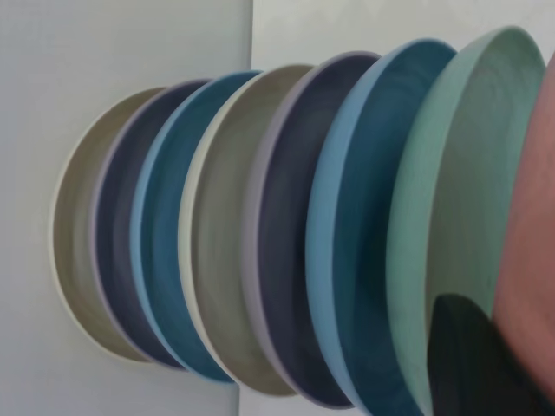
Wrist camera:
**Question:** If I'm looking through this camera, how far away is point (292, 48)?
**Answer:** about 45.4 centimeters

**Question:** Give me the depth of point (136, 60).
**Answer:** about 33.4 centimeters

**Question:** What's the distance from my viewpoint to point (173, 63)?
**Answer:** about 35.9 centimeters

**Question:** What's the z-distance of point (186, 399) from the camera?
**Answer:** about 39.5 centimeters

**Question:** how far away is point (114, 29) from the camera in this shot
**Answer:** about 32.4 centimeters

